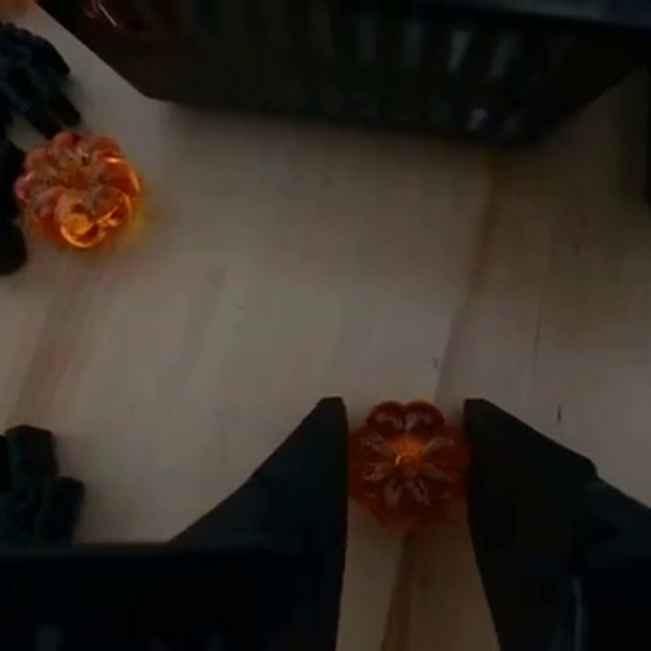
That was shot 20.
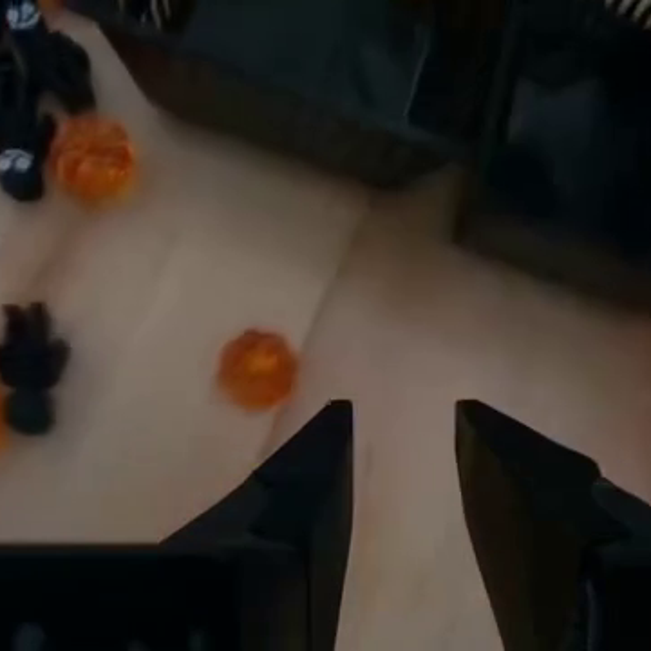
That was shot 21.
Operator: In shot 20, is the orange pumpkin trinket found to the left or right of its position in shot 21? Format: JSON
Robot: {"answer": "left"}
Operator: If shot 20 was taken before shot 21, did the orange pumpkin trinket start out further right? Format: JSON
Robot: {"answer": "no"}
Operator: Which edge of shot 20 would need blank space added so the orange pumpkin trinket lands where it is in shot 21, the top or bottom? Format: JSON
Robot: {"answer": "top"}
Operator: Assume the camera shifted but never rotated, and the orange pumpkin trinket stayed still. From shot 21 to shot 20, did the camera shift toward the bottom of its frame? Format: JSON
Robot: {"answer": "yes"}
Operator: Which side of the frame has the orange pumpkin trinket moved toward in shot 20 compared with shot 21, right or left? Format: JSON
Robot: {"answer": "left"}
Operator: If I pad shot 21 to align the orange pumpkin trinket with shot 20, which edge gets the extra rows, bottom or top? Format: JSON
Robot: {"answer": "bottom"}
